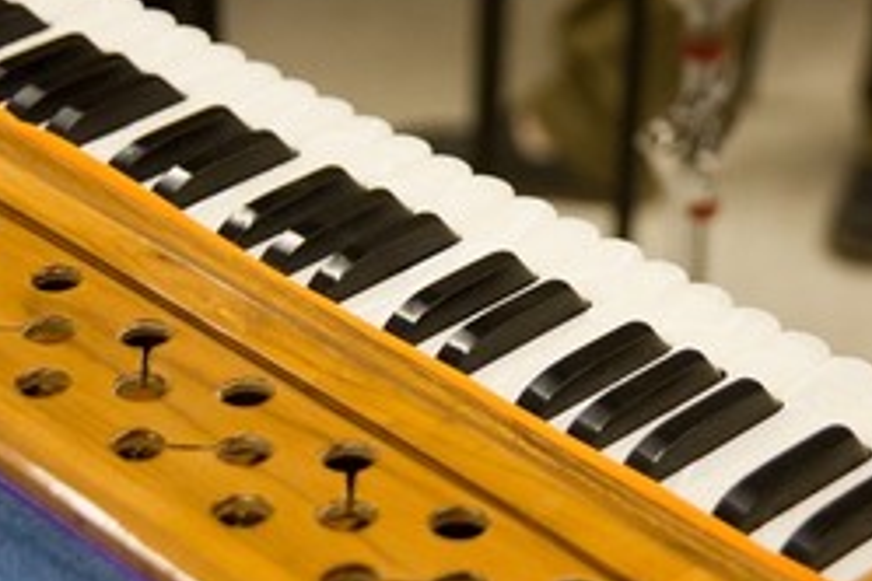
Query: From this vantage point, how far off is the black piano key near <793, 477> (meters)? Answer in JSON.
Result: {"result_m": 1.35}
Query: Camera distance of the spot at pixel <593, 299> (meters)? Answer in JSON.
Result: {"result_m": 1.45}
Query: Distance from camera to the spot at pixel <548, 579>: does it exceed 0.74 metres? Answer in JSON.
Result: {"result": true}
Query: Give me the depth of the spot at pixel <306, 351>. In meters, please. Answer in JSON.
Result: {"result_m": 1.39}
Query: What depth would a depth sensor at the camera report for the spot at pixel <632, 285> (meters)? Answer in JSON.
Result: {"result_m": 1.46}
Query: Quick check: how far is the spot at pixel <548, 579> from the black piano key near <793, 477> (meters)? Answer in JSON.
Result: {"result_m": 0.10}
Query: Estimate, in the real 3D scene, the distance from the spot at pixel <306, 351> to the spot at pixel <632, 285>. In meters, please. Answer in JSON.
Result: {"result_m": 0.13}
